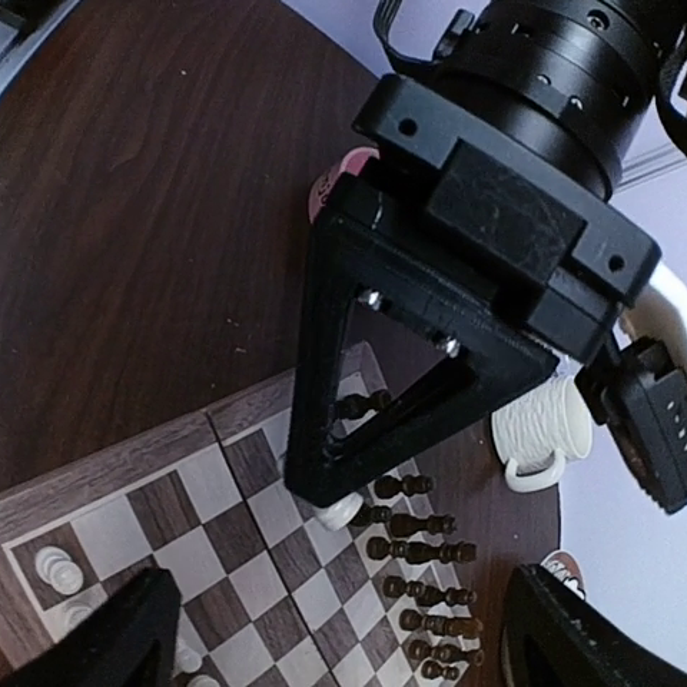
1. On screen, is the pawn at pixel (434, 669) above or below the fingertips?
below
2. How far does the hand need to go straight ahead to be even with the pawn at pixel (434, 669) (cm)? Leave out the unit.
10.9
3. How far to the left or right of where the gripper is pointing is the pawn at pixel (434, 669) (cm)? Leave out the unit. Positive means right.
7.0
